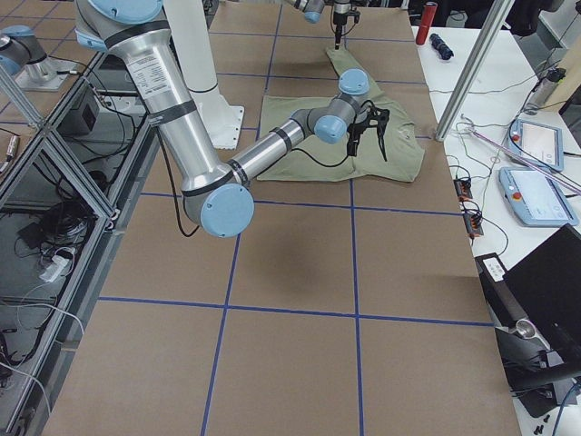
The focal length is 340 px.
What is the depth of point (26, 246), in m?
1.960
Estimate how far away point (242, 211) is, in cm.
71.0
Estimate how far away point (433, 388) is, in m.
0.894
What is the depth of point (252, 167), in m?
0.882
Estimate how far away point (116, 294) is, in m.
1.043
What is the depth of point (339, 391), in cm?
89.2
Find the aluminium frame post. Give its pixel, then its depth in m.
(474, 68), 1.157 m
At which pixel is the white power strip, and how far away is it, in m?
(52, 272), 1.851 m
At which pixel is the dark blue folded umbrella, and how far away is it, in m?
(441, 48), 2.009 m
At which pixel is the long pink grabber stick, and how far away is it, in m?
(545, 172), 1.437 m
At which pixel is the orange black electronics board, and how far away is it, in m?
(463, 185), 1.379 m
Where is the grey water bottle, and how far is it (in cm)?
(545, 86), 166.0 cm
